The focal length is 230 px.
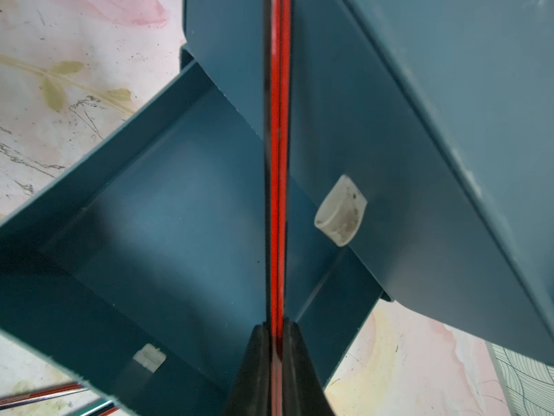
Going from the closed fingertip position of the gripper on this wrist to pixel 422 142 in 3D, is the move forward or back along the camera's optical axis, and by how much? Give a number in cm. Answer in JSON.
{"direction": "back", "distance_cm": 3.6}

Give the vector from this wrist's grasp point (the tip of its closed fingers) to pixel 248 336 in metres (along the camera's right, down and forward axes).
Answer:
(-0.022, 0.048, 0.093)

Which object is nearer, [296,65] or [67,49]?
[296,65]

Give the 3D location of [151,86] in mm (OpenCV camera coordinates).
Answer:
(-131, -118, 238)

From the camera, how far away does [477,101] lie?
0.204 ft

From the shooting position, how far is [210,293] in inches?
7.03

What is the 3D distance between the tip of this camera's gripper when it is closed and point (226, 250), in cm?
9.7

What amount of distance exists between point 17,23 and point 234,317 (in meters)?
0.30

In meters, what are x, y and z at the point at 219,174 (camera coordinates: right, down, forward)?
(-0.045, -0.025, 0.180)

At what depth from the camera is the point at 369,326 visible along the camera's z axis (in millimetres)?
341

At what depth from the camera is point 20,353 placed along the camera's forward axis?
18.9 centimetres

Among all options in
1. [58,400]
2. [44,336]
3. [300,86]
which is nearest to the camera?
[300,86]

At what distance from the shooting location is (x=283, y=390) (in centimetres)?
6.7

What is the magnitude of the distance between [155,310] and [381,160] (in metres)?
0.17

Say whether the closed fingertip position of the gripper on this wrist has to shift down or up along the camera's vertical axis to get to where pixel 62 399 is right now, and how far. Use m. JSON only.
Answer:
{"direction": "down", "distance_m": 0.105}

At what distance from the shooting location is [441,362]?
402 mm

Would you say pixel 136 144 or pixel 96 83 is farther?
pixel 96 83

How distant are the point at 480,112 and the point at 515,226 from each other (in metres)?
0.03

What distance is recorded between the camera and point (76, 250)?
0.15m

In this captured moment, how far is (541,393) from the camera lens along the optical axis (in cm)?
45.4

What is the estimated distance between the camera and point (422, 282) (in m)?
0.11

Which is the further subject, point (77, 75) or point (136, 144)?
point (77, 75)

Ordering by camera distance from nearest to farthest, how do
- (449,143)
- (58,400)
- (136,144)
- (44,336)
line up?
(449,143) < (44,336) < (136,144) < (58,400)

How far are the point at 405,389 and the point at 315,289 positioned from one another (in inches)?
11.58

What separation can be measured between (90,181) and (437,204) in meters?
0.17

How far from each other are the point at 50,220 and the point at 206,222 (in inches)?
3.45

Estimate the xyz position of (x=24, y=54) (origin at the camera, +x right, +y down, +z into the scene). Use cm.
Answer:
(-22.3, -12.6, 19.7)
